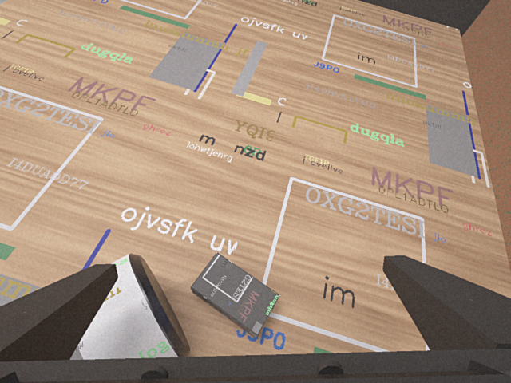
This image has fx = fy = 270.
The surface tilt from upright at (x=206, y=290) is 90°.
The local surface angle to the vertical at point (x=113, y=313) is 87°.
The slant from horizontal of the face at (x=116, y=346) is 20°.
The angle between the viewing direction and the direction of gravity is 31°.
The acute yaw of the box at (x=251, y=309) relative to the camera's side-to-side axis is 32°.
